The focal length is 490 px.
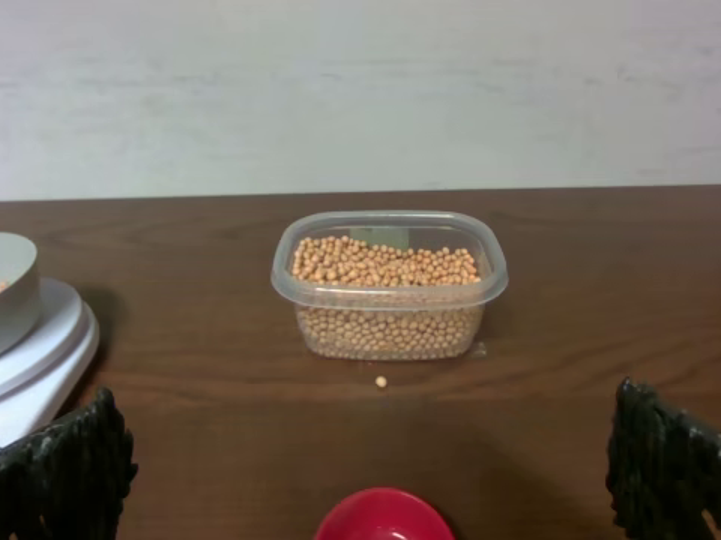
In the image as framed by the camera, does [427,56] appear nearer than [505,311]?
No

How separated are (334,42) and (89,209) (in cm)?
35.7

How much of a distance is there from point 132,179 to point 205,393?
0.38m

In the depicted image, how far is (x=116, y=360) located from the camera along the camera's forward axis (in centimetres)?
36.1

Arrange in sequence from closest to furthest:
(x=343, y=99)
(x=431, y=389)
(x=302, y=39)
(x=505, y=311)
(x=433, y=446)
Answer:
(x=433, y=446) → (x=431, y=389) → (x=505, y=311) → (x=302, y=39) → (x=343, y=99)

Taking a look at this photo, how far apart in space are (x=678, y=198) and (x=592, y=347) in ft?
1.14

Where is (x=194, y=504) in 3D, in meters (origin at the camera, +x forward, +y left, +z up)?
(0.261, 0.089, -0.127)

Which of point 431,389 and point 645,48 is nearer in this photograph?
point 431,389

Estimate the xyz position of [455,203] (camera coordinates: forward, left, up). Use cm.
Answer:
(59.0, -11.5, 8.1)

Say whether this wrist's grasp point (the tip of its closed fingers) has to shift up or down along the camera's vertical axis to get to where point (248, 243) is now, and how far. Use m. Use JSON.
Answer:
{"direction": "up", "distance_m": 0.062}

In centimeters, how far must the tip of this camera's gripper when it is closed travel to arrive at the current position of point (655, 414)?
5.2

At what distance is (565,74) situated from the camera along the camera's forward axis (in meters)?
0.56

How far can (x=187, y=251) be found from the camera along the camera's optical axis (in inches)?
19.62

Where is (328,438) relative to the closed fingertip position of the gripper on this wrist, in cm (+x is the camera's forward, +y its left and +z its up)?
(20.1, 1.9, -6.8)

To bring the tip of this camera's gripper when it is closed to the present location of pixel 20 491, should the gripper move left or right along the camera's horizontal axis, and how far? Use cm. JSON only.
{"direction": "left", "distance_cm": 4.9}

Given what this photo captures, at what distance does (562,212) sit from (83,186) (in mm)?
582

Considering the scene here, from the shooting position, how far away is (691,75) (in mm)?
567

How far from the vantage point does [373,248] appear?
0.39m

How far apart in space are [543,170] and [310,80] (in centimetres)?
31.0

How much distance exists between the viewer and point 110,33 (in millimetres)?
515

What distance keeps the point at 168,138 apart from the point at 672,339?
550 millimetres

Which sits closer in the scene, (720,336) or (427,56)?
(720,336)

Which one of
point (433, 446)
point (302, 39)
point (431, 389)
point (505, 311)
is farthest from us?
point (302, 39)

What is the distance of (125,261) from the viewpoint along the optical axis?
0.48 metres

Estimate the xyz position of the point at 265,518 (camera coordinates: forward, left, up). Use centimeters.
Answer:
(25.4, 5.0, -13.0)

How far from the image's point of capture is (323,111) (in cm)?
56.8

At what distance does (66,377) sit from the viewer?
31.5cm
